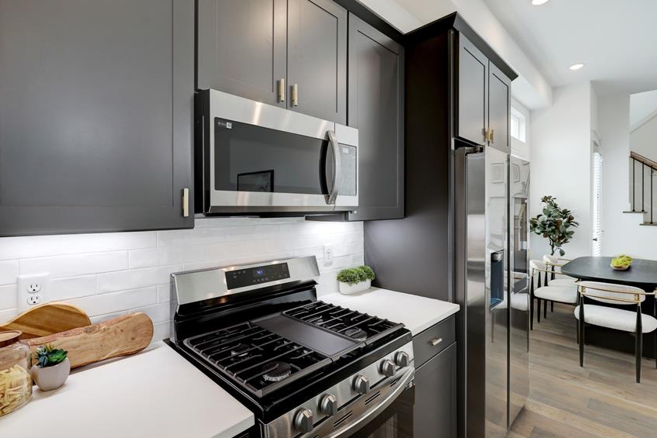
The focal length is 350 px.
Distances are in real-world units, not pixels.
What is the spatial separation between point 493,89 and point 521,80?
2.22m

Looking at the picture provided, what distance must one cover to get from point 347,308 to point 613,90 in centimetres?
597

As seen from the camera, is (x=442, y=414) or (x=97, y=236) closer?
(x=97, y=236)

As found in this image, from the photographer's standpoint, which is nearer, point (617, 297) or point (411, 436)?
point (411, 436)

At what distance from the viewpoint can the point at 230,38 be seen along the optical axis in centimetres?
124

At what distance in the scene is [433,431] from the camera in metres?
1.79

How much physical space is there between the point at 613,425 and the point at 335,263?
209 cm

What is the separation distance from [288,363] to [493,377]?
1.40 m

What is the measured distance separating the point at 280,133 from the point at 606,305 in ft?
13.1

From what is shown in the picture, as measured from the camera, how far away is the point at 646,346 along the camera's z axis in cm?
332

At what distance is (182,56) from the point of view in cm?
111

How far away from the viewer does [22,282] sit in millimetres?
1060

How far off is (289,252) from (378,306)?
0.56 m

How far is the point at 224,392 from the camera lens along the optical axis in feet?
3.38

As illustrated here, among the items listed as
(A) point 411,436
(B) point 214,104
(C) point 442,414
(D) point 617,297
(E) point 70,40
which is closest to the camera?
(E) point 70,40

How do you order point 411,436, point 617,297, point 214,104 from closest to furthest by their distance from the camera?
1. point 214,104
2. point 411,436
3. point 617,297

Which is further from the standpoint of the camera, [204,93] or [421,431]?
[421,431]

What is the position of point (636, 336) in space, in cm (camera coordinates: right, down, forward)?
(249, 95, 298)

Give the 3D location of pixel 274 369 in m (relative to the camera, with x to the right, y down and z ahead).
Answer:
(-0.17, 0.47, 1.11)

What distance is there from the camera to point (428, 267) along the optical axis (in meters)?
2.04

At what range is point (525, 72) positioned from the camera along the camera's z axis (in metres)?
4.09

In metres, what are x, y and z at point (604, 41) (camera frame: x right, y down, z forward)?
(2.88, -1.86, 3.77)

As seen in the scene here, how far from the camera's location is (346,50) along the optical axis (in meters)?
1.73
